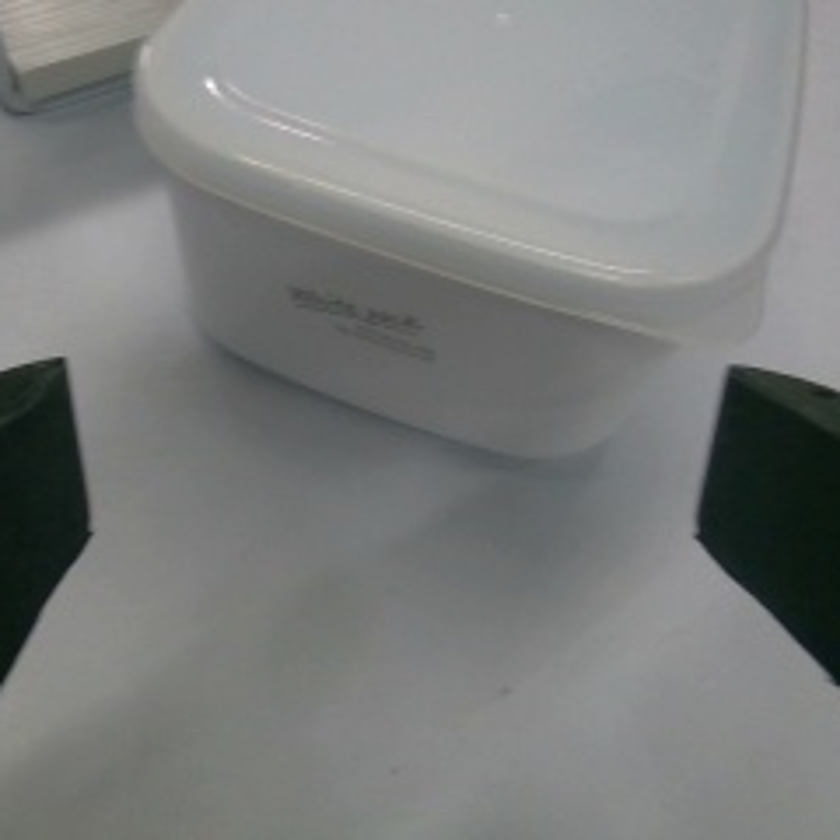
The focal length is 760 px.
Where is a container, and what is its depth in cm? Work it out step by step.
Location: (481, 180)
Edge pixels: (180, 229), (775, 229)
Size in the image = 775 - 180 = 595 px
True size ≈ 10.2 cm
Distance = focal length * true size / size in the image = 760 * 10.2 / 595 = 13.0 cm
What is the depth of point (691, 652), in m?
0.145
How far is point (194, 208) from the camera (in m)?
0.138
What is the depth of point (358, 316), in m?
0.143
